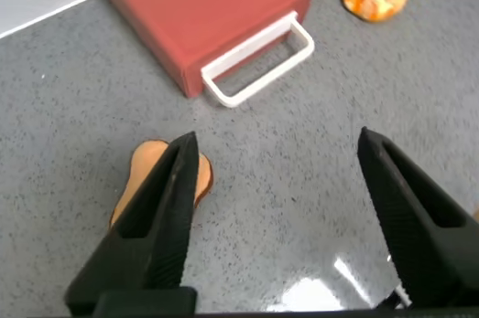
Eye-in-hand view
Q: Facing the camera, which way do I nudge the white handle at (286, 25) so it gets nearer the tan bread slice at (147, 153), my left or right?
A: Right
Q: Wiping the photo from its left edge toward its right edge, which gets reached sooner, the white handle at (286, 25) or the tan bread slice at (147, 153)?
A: The tan bread slice
